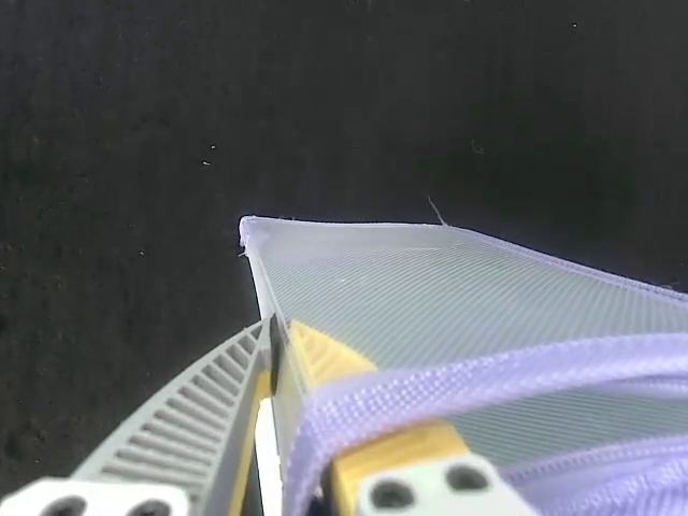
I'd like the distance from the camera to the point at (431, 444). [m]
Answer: around 0.089 meters
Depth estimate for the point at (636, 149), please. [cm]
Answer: around 31.8 centimeters
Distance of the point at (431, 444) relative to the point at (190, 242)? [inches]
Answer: around 8.5 inches
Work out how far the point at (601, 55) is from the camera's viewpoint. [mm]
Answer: around 311 millimeters
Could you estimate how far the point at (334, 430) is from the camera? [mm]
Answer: around 91 millimeters
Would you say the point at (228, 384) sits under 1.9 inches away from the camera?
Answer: no
